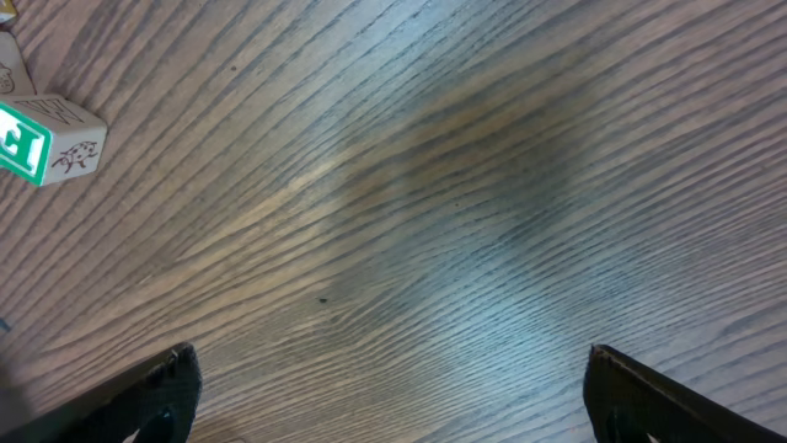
<question>Going 20 cm along the direction the fingers point: short of the white block at [53, 134] still?</question>
<answer>no</answer>
<question>Tell me whether the hand should shift up or down, as the wrist camera sees it, to point at the white block at [53, 134].</question>
<answer>up</answer>
<question>gripper to the white block at [53, 134]: go left or go right?</question>
<answer>left</answer>
